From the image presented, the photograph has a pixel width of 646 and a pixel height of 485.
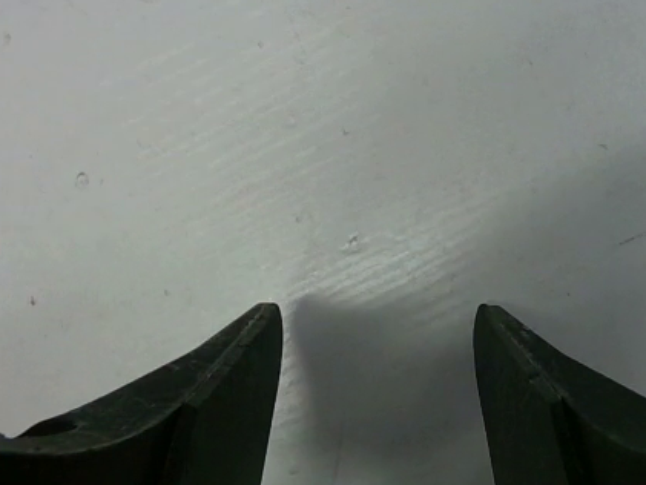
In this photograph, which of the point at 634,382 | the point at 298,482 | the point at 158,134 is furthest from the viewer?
the point at 158,134

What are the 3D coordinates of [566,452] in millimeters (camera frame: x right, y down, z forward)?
(30, 26, 73)

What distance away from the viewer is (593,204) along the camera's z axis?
14.0cm

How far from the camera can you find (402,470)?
0.146 meters

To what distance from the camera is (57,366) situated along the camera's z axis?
18.0cm

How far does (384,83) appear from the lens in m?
0.158

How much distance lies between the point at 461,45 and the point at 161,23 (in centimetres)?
8.8

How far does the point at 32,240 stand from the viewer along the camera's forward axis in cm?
18.7

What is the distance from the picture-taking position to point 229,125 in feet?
0.560

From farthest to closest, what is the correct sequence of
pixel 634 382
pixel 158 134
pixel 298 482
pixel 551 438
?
pixel 158 134
pixel 298 482
pixel 634 382
pixel 551 438

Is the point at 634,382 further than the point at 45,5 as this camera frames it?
No

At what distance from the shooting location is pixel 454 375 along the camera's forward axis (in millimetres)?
146

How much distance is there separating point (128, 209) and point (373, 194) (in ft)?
0.236

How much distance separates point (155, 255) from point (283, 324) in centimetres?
4.3

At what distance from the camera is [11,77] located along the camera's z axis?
0.641 feet

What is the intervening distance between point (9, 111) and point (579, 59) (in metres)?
0.168

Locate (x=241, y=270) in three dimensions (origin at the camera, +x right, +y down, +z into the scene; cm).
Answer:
(-2.2, 0.8, 16.6)

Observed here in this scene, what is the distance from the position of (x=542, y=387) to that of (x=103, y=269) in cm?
13.2

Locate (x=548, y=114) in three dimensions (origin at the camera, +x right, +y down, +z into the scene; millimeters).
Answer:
(56, -32, 145)

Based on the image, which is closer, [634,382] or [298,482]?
[634,382]

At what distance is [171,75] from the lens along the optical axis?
0.581ft

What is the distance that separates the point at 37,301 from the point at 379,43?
0.405 feet

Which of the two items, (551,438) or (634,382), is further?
(634,382)
